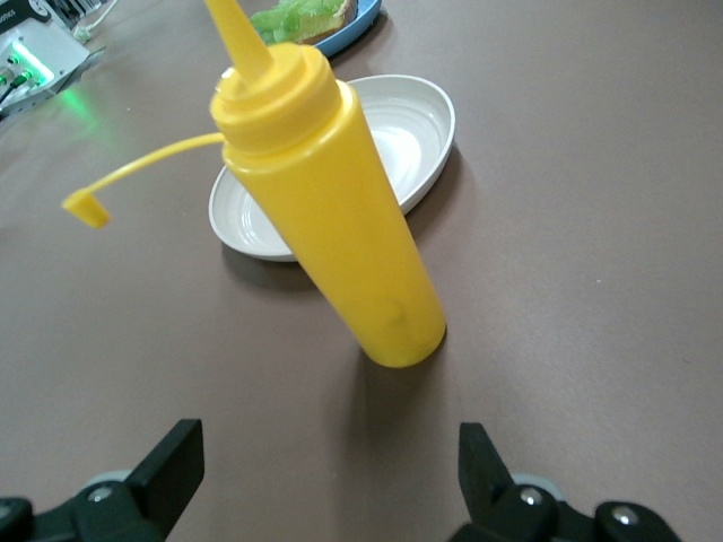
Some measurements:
**Distance of pixel (358, 355) from the lens?**
239 millimetres

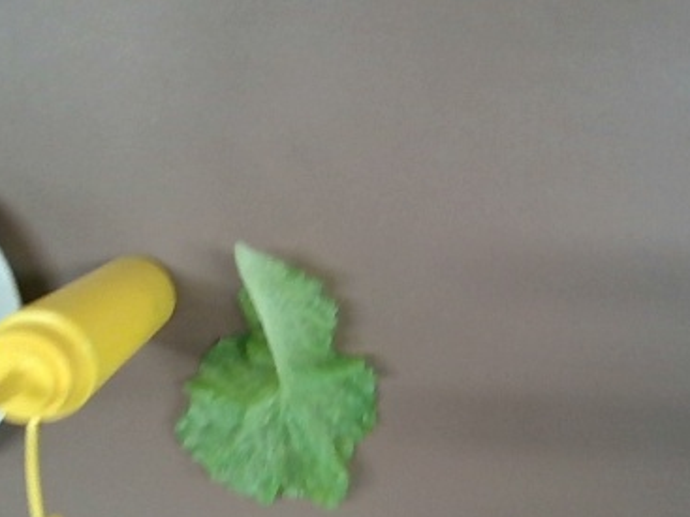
**Distance of pixel (433, 422) from the lens?**
445 millimetres

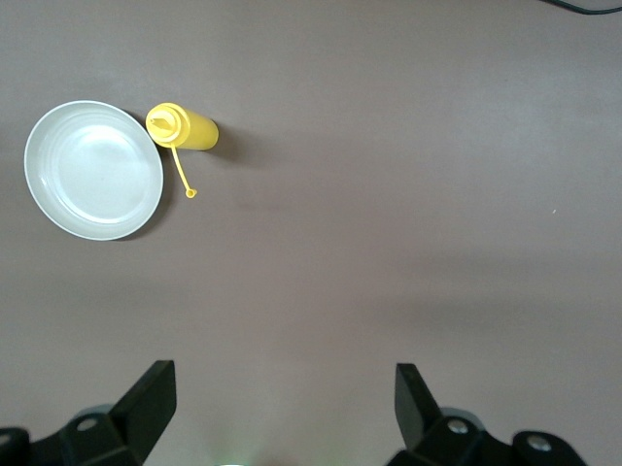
**Distance of pixel (2, 150) from the lens?**
555 millimetres

